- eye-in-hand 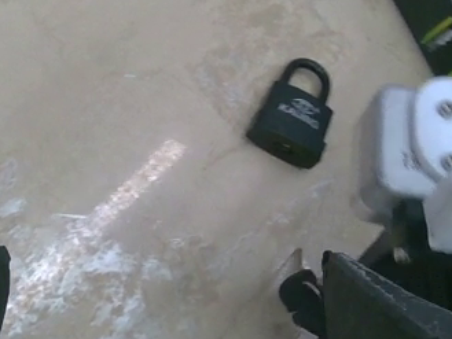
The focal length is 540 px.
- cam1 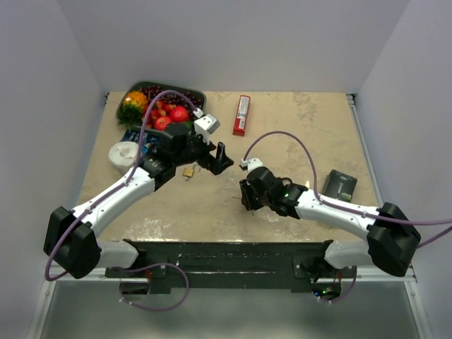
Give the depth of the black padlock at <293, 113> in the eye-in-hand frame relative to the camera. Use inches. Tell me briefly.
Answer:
15.5 inches.
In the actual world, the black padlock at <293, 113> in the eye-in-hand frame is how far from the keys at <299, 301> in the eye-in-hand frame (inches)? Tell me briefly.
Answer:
5.6 inches
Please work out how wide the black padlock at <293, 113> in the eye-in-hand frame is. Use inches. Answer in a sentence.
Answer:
I'd estimate 2.0 inches.
